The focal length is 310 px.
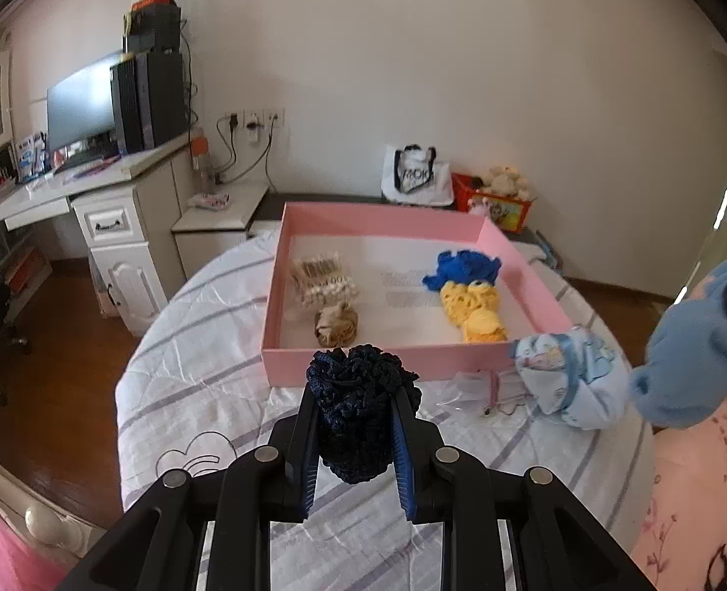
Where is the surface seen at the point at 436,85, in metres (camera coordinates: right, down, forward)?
(0.314, -0.917, 1.137)

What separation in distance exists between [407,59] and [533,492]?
145.7cm

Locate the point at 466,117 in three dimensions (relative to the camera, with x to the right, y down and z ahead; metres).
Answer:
(0.465, -0.816, 1.233)

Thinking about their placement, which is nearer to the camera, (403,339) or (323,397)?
(323,397)

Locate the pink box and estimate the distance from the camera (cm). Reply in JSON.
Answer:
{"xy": [444, 362], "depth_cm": 27.2}

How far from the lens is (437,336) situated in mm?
332

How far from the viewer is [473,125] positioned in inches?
49.54

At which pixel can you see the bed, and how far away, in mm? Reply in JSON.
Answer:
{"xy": [191, 366], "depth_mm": 271}

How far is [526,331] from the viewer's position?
13.97 inches

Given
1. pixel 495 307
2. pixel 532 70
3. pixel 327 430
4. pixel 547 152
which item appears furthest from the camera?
pixel 547 152

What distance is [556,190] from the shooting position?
1448mm

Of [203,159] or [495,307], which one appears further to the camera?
[203,159]

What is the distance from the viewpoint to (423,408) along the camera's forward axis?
0.264m

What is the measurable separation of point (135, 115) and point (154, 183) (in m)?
0.307

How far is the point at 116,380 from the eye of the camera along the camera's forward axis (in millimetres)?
1058

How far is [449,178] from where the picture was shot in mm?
1296

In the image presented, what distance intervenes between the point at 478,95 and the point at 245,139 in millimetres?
1064

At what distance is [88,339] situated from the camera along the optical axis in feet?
3.861

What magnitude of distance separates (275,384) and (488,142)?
4.866 feet
